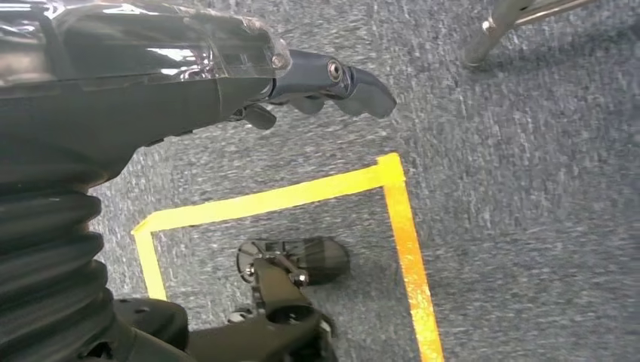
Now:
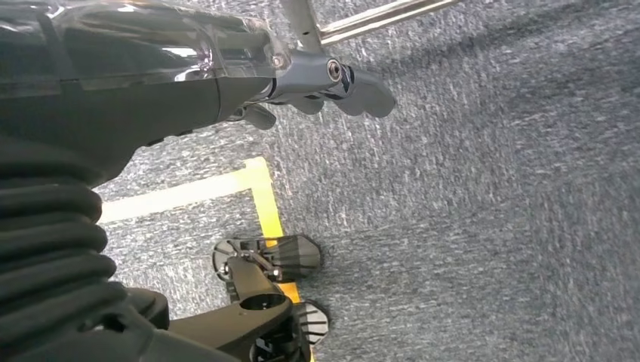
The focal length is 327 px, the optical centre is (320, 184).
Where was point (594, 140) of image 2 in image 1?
out of view
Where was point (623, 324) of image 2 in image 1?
out of view
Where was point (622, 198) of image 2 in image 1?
out of view
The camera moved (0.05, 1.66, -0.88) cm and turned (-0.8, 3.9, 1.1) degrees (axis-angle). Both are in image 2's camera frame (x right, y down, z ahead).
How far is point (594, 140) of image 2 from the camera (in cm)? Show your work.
Same point in image 1: out of view, so can't triangulate
Depth by eye ≈ 46.9 cm
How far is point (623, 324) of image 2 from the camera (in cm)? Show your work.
Same point in image 1: out of view, so can't triangulate
Depth by eye ≈ 50.8 cm
